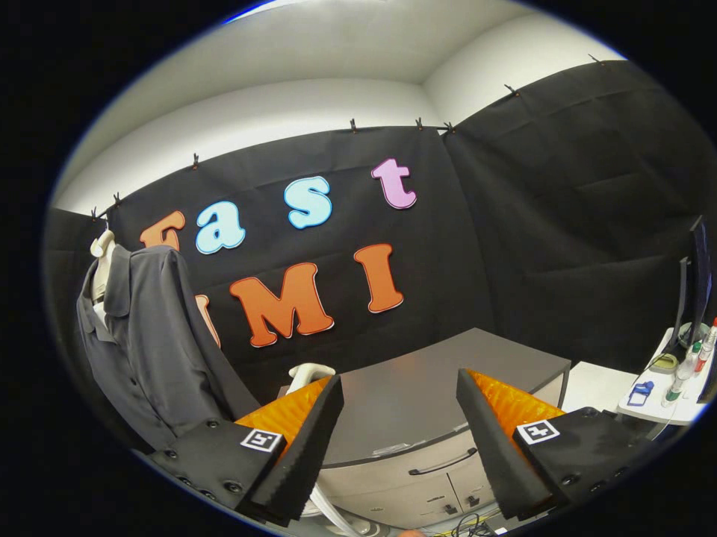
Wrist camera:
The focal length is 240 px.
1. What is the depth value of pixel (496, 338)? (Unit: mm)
about 453 millimetres
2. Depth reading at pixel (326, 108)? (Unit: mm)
about 1605 millimetres
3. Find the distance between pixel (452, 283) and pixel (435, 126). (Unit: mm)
about 1150 millimetres
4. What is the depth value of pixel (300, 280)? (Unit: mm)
about 998 millimetres
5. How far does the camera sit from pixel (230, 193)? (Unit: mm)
about 950 millimetres
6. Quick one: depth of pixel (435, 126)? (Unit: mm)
about 1260 millimetres
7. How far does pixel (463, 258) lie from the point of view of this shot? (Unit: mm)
about 1174 millimetres
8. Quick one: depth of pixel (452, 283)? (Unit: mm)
about 1157 millimetres
